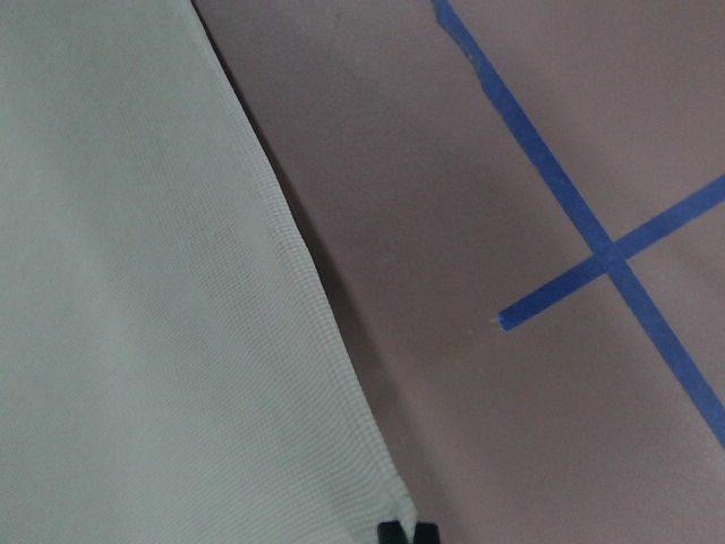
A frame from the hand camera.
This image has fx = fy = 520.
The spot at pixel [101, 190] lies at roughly 29 cm from the camera.
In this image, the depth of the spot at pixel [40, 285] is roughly 30 cm.
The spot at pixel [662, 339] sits 24 cm from the camera.
